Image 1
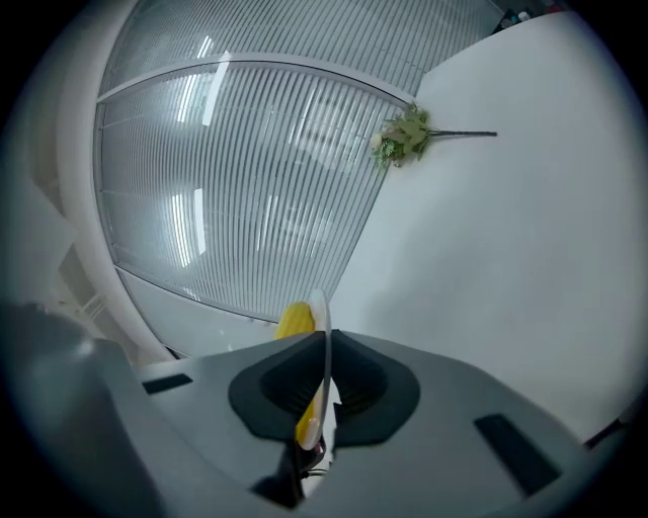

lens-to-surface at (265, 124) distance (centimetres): 37.1
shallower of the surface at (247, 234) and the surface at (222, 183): surface at (222, 183)
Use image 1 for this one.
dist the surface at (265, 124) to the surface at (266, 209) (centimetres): 28.1
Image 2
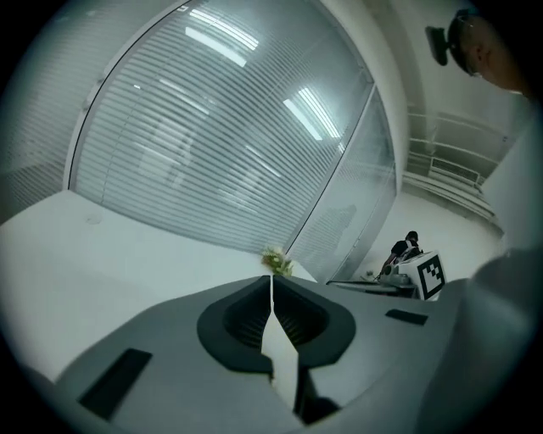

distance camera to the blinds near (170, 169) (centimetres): 34.1
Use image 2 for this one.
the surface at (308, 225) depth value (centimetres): 78.5
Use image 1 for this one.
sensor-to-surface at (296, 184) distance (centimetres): 47.5
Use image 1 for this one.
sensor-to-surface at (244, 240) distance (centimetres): 56.0
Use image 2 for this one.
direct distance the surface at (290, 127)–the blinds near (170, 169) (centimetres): 49.9
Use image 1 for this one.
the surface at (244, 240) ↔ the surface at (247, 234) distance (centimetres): 3.2
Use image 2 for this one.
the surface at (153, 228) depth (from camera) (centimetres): 35.8
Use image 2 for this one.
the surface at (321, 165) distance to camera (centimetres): 66.4
